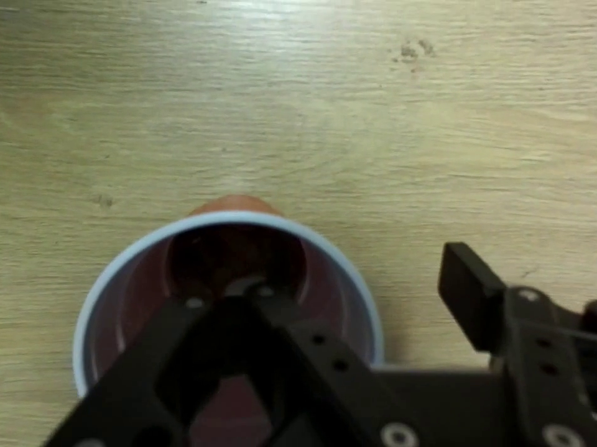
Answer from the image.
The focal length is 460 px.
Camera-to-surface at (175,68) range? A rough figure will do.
229 mm
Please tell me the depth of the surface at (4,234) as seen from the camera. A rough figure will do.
237 mm
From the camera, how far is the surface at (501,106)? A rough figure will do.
256 mm
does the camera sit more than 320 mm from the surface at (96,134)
nope
